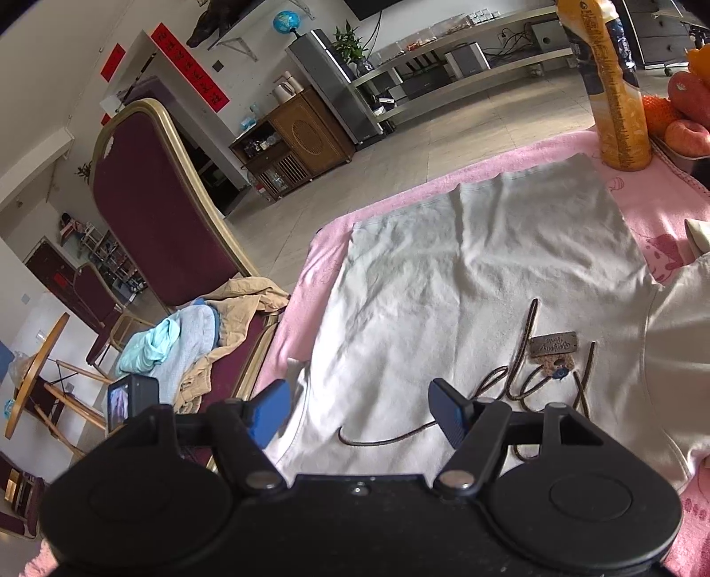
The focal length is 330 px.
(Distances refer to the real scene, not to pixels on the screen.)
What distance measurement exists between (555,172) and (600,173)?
0.074 metres

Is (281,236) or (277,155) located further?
(277,155)

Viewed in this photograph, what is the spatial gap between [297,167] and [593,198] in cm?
233.2

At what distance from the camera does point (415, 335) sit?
0.371 m

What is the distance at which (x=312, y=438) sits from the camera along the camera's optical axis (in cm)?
34.8

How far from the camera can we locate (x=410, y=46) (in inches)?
65.07

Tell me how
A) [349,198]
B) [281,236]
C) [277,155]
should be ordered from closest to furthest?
[349,198] → [281,236] → [277,155]

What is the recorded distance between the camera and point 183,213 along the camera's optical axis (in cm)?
53.6

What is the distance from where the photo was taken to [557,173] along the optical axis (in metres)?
0.404

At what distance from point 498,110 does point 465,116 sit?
0.228 m

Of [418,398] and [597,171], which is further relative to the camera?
[597,171]

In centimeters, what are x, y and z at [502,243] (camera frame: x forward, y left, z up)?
(38.6, -17.8, 8.1)

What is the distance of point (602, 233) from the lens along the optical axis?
0.984 feet

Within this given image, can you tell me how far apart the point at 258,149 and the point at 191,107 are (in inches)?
69.19

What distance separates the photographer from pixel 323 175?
92.27 inches

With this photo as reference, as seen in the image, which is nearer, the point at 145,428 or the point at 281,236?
the point at 145,428

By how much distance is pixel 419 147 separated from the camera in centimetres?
174.7

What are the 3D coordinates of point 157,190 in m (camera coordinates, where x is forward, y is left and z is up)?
(0.519, 0.393, 0.225)

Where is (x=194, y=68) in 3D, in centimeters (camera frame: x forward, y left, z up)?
(200.4, 143.1, 204.7)

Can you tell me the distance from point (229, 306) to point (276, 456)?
274 millimetres

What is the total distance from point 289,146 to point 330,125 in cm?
34.2

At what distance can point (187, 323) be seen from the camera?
461 mm

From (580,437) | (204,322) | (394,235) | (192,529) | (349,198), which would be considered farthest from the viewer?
(349,198)
